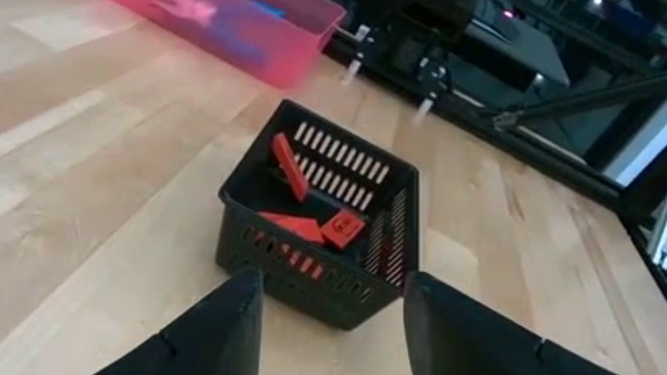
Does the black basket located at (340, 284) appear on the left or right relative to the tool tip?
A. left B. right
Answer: B
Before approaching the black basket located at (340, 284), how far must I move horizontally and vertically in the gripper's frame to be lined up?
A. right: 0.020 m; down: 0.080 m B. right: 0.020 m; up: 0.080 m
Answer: A
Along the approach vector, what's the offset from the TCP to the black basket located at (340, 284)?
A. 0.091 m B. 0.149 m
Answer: B
